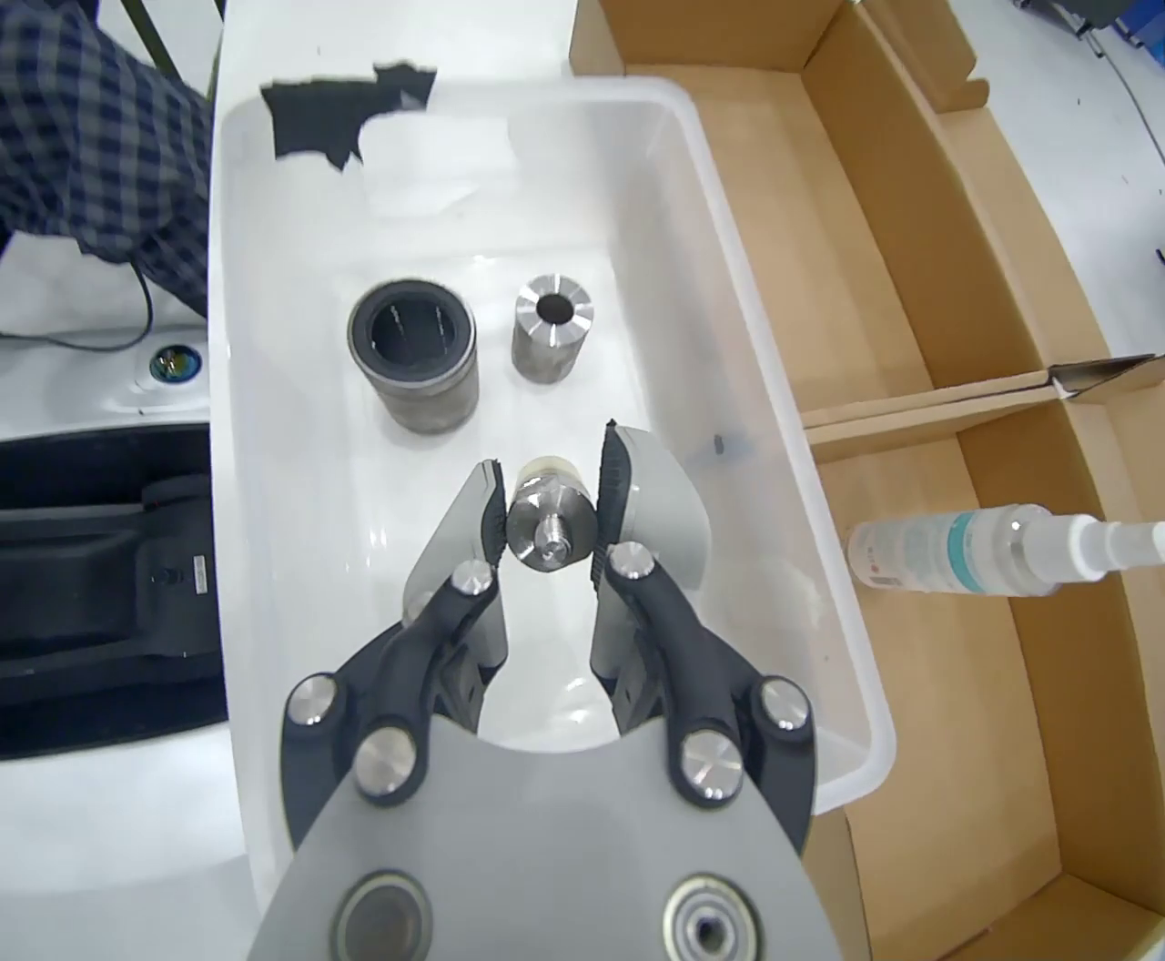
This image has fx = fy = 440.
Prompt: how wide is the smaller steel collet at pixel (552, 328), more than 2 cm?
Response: Yes

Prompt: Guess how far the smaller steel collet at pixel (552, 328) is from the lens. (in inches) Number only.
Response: 8.2

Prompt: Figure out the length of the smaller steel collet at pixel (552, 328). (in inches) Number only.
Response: 2.2

